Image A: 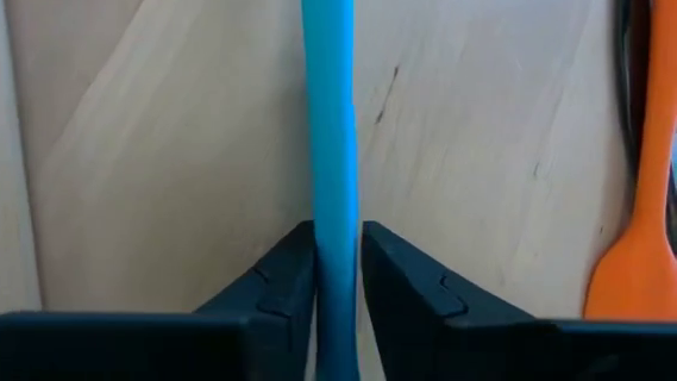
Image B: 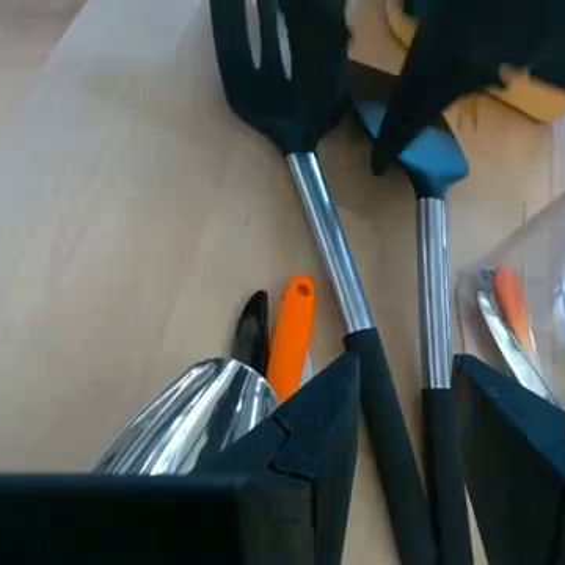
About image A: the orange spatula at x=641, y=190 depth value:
13 centimeters
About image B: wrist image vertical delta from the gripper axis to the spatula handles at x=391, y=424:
9 centimeters down
